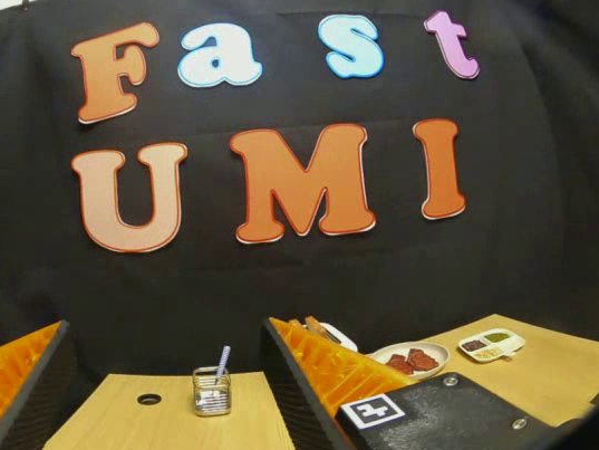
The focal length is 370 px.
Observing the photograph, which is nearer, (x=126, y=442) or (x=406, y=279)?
(x=126, y=442)

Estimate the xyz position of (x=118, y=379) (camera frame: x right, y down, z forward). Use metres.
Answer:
(-0.409, 0.469, 0.774)

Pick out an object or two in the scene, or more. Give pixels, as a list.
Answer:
- small clear glass cup (211, 393)
- divided snack tray (491, 344)

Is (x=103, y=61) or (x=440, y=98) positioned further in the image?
(x=440, y=98)

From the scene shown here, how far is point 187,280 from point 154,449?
1.576ft

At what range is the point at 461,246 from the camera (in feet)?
3.404

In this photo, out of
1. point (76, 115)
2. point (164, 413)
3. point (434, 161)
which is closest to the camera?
point (164, 413)

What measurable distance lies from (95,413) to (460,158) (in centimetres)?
122.0

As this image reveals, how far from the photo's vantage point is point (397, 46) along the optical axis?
3.442 feet

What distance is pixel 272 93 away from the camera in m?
0.936

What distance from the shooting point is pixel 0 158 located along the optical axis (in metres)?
0.758

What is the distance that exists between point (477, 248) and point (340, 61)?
2.504 ft

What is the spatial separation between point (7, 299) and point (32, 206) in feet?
1.052

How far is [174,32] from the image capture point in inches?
35.80

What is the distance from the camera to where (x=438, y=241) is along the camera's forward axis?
40.09 inches

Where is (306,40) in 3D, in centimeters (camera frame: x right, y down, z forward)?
(6.0, -61.6, 97.6)

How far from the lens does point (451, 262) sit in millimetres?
1026

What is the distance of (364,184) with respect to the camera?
967 millimetres
